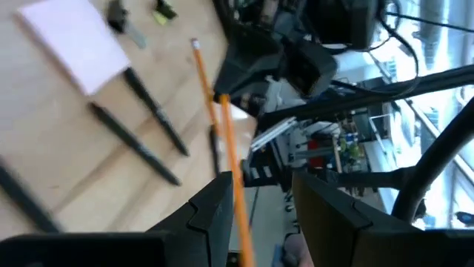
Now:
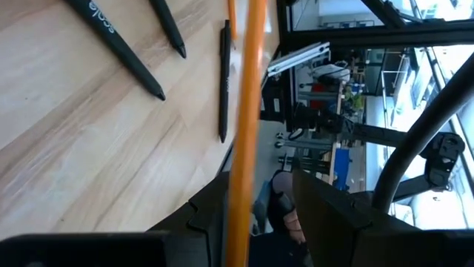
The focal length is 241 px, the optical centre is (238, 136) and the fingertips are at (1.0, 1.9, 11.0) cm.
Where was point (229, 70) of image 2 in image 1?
[220, 156]
